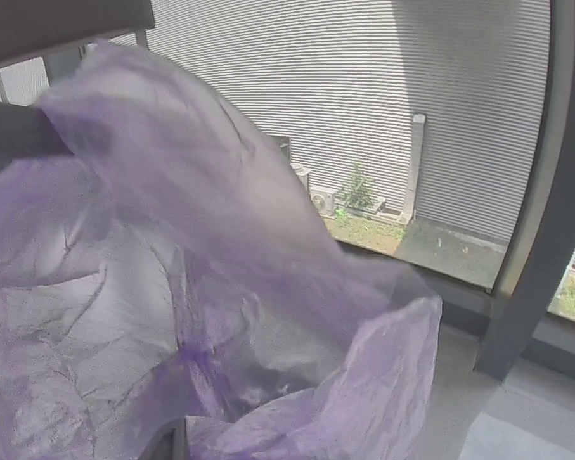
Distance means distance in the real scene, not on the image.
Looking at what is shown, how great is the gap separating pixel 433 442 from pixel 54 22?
3.238ft

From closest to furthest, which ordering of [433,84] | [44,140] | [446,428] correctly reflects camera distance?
[44,140], [446,428], [433,84]

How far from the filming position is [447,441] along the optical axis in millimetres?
457

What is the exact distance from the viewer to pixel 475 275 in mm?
691

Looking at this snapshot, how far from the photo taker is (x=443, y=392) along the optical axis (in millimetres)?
539

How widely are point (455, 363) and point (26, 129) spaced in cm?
71.3

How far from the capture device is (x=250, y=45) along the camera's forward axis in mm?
820

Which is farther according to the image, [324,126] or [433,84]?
[324,126]

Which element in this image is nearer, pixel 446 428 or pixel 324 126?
pixel 446 428

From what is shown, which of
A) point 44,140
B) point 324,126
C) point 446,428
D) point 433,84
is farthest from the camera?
point 324,126

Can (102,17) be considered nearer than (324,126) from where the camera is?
Yes

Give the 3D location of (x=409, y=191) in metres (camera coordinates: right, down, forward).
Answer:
(0.286, -0.090, 0.777)

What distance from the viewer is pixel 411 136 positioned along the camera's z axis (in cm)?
73.5

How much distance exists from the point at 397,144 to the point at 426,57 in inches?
7.71

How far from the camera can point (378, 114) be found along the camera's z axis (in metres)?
0.749

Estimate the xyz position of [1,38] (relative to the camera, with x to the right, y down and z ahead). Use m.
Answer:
(-0.511, -0.390, 0.421)

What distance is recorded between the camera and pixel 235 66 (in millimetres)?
858

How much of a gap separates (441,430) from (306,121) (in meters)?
0.718

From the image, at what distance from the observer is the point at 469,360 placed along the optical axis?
599 mm

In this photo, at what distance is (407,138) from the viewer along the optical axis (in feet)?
2.419

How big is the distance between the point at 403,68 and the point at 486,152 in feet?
0.788

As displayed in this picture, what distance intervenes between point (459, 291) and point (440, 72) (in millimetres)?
443

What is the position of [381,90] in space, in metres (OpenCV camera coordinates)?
(0.220, -0.305, 0.725)
